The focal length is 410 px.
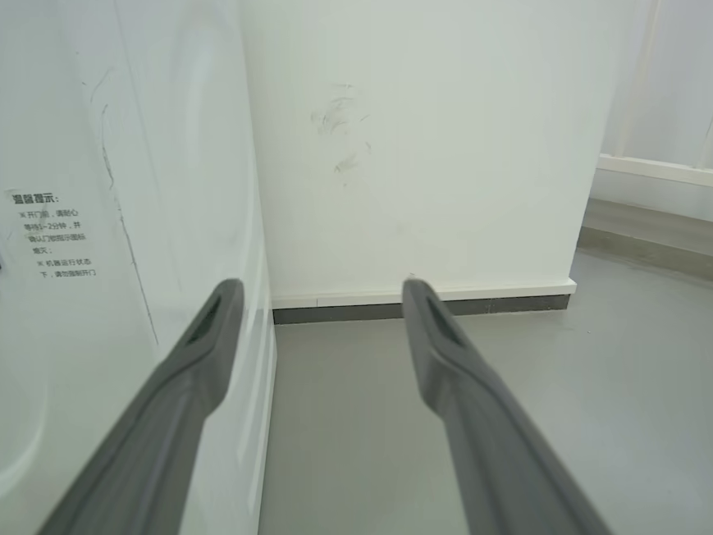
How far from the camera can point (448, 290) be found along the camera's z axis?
37.41 inches

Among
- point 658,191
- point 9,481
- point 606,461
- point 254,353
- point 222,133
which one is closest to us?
point 9,481

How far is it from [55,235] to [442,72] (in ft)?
2.372

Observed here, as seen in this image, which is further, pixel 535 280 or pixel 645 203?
pixel 645 203

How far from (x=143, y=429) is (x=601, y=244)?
1478mm

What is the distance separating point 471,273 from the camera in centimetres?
94.0

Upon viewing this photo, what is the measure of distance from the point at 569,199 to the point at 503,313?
0.966ft

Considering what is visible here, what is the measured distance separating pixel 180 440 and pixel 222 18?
51.8 centimetres

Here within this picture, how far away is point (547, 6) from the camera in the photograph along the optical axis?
717 millimetres

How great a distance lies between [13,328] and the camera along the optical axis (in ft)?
0.768

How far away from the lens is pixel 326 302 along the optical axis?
3.089 feet

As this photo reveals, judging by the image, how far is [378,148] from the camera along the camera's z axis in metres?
0.801

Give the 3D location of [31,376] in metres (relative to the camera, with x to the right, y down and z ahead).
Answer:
(-0.223, 0.075, 0.253)

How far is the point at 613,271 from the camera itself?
1.176 metres

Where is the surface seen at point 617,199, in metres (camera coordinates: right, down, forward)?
(0.884, -0.231, 1.450)

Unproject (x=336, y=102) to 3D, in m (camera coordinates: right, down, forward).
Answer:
(-0.038, -0.310, 0.757)

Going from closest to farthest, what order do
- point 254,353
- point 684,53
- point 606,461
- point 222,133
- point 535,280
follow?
point 222,133
point 254,353
point 606,461
point 535,280
point 684,53

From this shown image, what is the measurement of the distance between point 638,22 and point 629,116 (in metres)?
0.262

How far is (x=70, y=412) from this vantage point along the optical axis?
0.807 feet

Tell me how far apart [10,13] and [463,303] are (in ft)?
3.041

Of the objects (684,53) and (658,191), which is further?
(658,191)

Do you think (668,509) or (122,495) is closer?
(122,495)

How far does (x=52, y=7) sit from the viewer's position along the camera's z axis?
147mm
